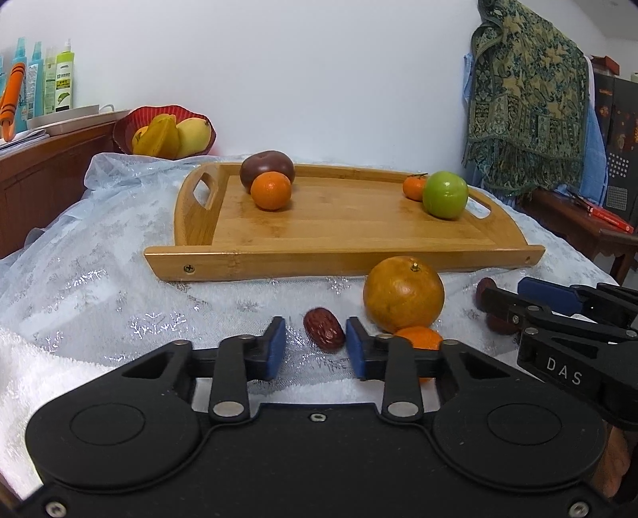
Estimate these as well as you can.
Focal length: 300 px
1. If I tell someone standing where the camera is to look left of the green apple to find the red date, is that correct advice?
Options: yes | no
yes
2. If your eyes travel up the frame, which of the dark purple fruit at [267, 167] or the red date is the final one they meet?
Options: the dark purple fruit | the red date
the dark purple fruit
3. If a depth image from this camera shows near things brighter, would the red date appear darker than the dark purple fruit at [267, 167]?
Options: no | yes
no
